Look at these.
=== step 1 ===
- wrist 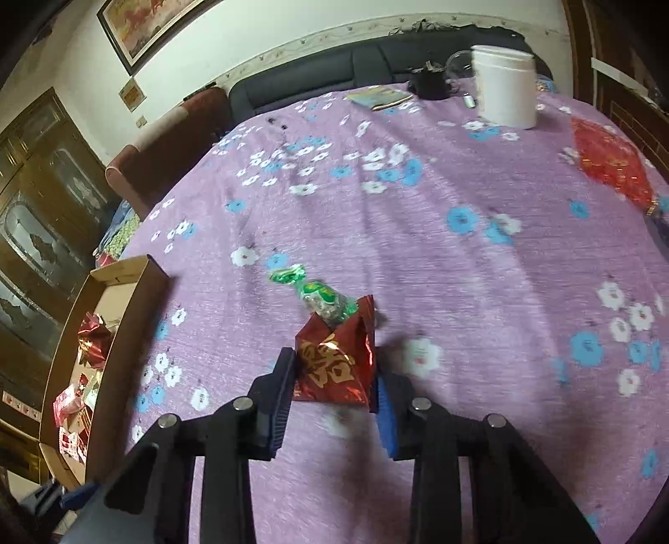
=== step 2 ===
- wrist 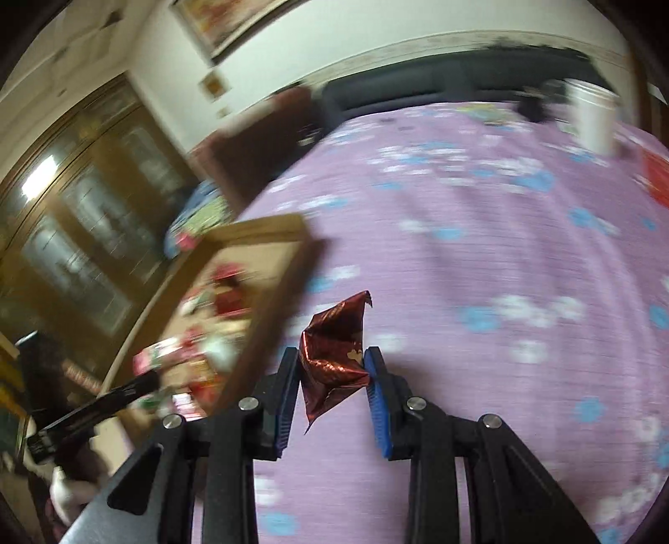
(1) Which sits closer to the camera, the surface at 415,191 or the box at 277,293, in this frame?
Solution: The box at 277,293.
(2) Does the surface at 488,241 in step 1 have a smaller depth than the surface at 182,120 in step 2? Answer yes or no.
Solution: Yes.
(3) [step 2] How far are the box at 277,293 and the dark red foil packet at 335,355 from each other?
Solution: Approx. 13.4cm.
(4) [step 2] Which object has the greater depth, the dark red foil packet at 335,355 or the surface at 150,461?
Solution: The dark red foil packet at 335,355.
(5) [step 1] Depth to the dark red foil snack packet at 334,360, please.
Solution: Approx. 10.6cm.
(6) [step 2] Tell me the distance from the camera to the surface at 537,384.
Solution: Approx. 11.2cm.
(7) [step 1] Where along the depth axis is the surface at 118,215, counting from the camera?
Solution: Approx. 184.1cm.
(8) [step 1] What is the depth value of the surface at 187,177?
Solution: Approx. 43.0cm.
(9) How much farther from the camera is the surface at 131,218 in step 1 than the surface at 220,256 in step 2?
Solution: 125.7cm.
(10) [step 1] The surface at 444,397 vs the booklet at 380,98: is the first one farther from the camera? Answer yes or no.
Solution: No.
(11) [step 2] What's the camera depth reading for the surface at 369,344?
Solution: Approx. 18.6cm.
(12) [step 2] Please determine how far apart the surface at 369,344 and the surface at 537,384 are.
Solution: Approx. 12.5cm.
